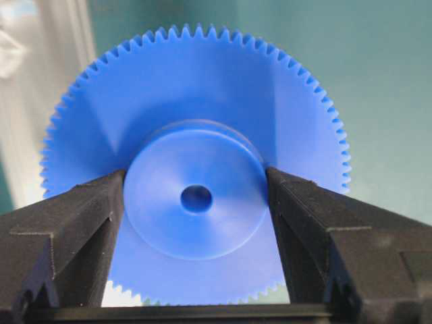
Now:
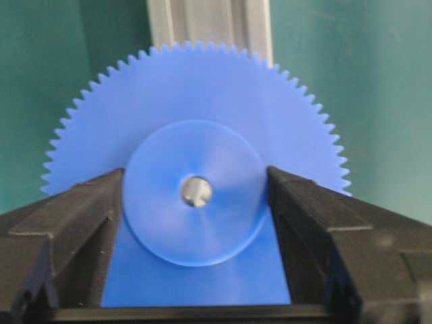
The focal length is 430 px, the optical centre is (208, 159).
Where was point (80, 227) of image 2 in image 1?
on the gripper
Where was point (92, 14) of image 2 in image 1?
out of view
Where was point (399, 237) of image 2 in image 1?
on the gripper
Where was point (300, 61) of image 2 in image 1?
out of view
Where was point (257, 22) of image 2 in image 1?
out of view
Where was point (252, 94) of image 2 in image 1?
out of view
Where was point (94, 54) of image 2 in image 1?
out of view
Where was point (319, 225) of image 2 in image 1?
on the gripper
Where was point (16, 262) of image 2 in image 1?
on the gripper
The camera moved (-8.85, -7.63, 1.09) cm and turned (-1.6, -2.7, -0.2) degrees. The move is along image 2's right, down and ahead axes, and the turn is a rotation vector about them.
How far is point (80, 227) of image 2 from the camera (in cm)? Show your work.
In image 1: it moves with the camera, so can't triangulate
Depth by eye: about 11.9 cm
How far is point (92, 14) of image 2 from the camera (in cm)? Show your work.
In image 1: out of view, so can't triangulate
Depth by eye: about 23.4 cm
